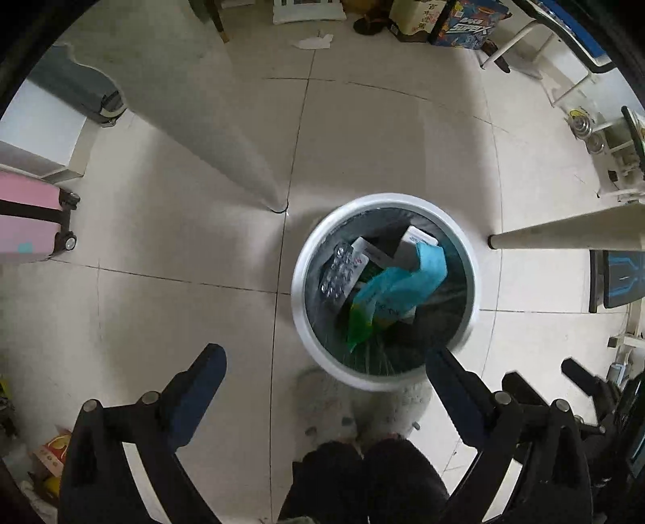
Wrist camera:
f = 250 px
Any idea how far pixel (237, 206) is from the white carton seen at (410, 246)? Spell it out. Don't guess: give null if it isn't shown.
Answer:
thirty-nine centimetres
Compute the depth of the round white trash bin in camera coordinates. Spell it out. Don't guess: give null if it isn't shown.
Answer:
twenty-eight centimetres
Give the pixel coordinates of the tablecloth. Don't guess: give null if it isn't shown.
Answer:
null
